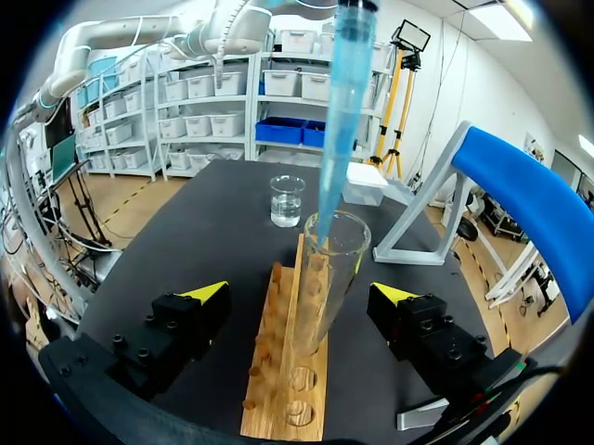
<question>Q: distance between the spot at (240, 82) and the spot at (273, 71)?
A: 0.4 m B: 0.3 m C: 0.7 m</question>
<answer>A</answer>
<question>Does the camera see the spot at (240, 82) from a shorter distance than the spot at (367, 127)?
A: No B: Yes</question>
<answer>B</answer>
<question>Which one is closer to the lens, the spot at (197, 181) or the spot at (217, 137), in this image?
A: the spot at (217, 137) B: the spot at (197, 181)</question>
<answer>B</answer>
